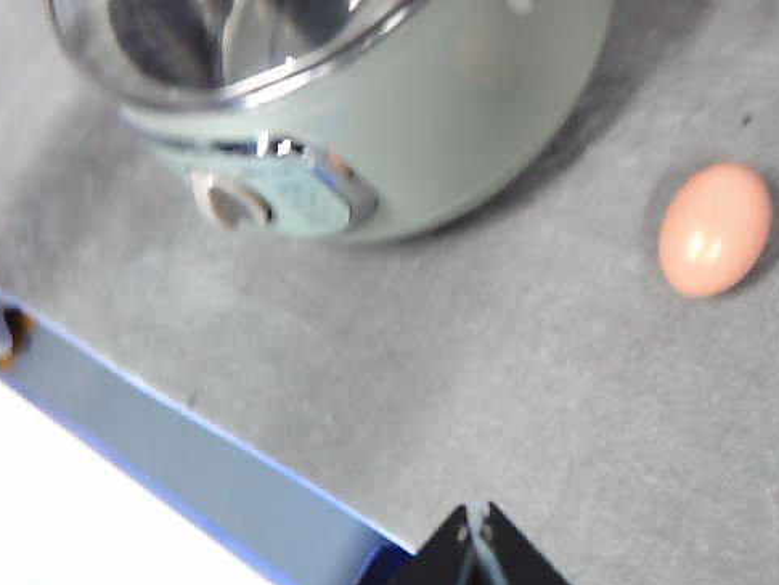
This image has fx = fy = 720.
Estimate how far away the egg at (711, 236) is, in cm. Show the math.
True size: about 6.0 cm
Endpoints: (683, 294), (747, 166)
Apparent size = sqrt((747 - 683)^2 + (294 - 166)^2) = 143 px
Distance = focal length * true size / apparent size = 720 * 6.0 / 143 = 30.2 cm
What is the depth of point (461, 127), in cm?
30.8
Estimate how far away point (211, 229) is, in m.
0.452
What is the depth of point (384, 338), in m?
0.387
